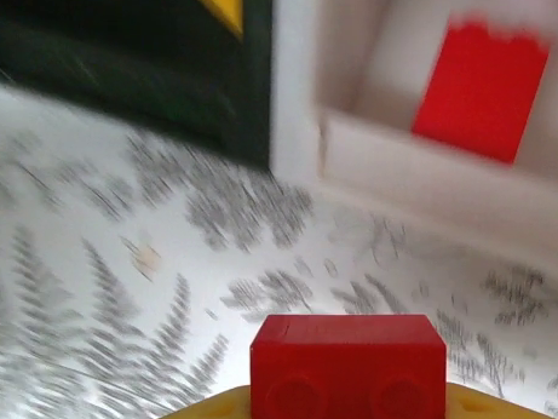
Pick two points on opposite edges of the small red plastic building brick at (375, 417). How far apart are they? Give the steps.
True span ~ 3.0 cm
Edges: (252, 417), (444, 417)
Apparent span = 444 - 252 = 192 px
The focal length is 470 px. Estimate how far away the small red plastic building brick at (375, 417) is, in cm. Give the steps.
Distance from the camera = focal length * true span / apparent span = 470 * 3.0 / 192 = 7.3 cm
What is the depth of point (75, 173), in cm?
19.3
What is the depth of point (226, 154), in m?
0.15
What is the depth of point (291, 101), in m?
0.13
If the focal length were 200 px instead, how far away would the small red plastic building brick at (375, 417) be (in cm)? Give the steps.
Distance from the camera = focal length * true span / apparent span = 200 * 3.0 / 192 = 3.1 cm
